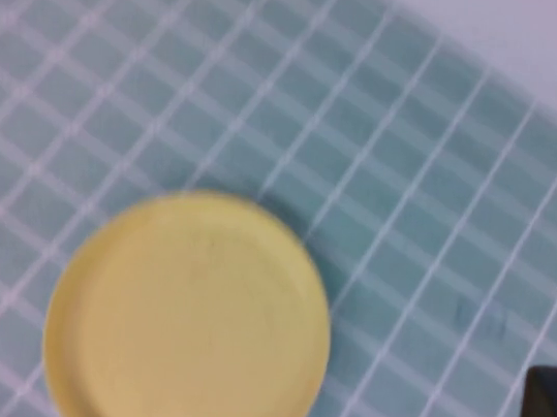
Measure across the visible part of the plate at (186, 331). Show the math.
Physical size: about 19.5 cm
Edges: (43, 334), (329, 334)
Size in pixels = 329 - 43 = 286 px
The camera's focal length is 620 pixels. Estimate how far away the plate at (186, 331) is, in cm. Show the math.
Depth = focal length * physical size / size in pixels = 620 * 19.5 / 286 = 42.3 cm
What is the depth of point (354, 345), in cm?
47.1
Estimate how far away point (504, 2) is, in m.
0.488
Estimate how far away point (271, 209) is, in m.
0.492
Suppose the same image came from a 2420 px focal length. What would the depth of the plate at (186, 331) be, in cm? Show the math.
Depth = focal length * physical size / size in pixels = 2420 * 19.5 / 286 = 165.0 cm
